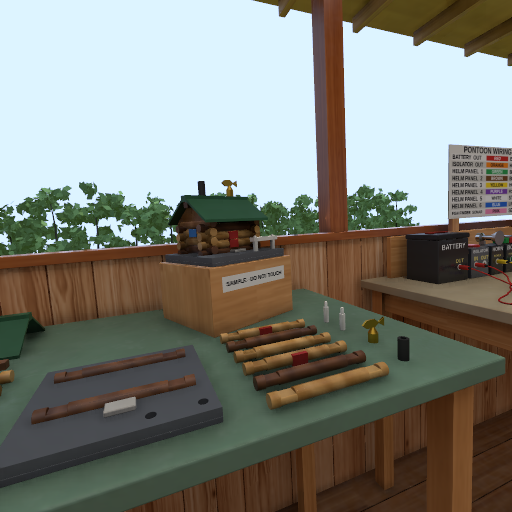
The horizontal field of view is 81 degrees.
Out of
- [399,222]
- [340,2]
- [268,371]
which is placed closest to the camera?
[268,371]

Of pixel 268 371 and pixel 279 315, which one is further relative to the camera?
pixel 279 315

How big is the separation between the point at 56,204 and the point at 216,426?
33177 mm

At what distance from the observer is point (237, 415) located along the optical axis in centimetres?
37.5

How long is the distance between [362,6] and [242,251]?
2293mm

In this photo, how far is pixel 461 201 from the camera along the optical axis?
1.264m

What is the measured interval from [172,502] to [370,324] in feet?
3.060

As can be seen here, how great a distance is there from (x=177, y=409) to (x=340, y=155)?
102.5cm

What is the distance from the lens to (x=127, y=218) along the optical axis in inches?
1055.72

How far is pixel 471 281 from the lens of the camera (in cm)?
103.5

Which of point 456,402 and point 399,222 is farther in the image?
point 399,222

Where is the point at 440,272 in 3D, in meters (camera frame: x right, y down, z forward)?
(0.623, 0.056, 1.014)

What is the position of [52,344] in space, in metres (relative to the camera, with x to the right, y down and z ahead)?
(-0.446, 0.194, 0.658)

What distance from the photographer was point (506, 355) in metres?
1.583

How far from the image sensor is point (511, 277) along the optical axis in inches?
41.79

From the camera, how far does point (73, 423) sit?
34.5 centimetres

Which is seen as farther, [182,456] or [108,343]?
[108,343]

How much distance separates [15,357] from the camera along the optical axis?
58.9cm

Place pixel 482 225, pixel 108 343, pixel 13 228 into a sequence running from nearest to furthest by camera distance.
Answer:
pixel 108 343 → pixel 482 225 → pixel 13 228

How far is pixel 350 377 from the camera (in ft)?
1.374

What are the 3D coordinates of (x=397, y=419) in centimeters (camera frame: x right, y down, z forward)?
(62.5, 72.3, 132.7)

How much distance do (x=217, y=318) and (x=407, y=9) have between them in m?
2.659

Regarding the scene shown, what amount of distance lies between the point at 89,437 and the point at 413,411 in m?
1.462
